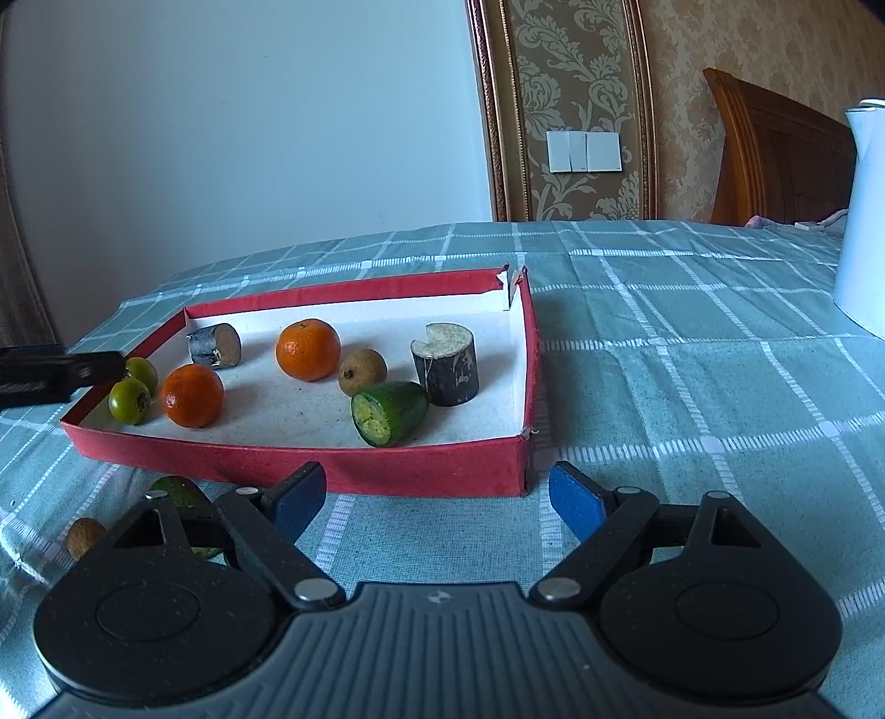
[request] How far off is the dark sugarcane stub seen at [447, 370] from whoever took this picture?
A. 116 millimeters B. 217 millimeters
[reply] B
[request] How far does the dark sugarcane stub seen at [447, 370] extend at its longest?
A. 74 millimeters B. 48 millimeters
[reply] B
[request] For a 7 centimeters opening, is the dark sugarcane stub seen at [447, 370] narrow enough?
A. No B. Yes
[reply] B
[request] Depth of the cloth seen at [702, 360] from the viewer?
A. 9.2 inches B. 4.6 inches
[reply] A
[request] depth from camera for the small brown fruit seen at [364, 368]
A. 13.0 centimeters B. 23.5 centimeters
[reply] B
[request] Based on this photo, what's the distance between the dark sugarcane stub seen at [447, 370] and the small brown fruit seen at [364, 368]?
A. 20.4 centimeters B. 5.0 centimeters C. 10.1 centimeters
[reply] B
